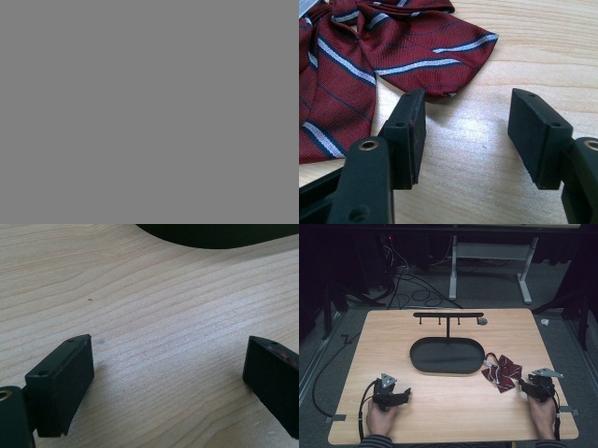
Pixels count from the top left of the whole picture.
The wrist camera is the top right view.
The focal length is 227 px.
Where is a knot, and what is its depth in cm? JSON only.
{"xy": [345, 5], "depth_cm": 13.4}
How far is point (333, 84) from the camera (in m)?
0.120
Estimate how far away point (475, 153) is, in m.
0.107
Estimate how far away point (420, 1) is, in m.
0.143
